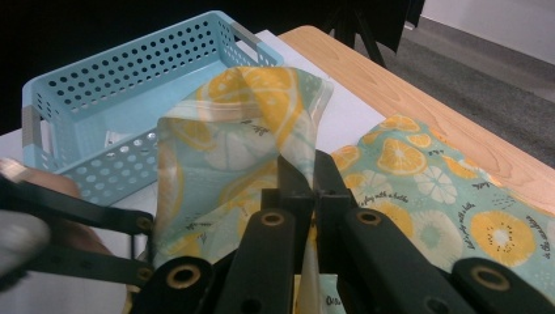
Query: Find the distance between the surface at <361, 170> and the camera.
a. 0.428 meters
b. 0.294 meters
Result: b
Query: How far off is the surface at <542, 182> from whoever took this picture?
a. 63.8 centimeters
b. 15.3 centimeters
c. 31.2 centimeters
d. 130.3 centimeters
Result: c
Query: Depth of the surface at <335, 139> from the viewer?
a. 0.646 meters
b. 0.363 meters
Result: b
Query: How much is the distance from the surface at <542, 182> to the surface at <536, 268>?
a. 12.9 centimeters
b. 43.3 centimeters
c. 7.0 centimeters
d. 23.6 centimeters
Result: a
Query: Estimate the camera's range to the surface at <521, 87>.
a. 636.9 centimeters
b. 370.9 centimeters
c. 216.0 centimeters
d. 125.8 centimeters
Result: d
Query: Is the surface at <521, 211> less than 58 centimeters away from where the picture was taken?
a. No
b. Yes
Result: b
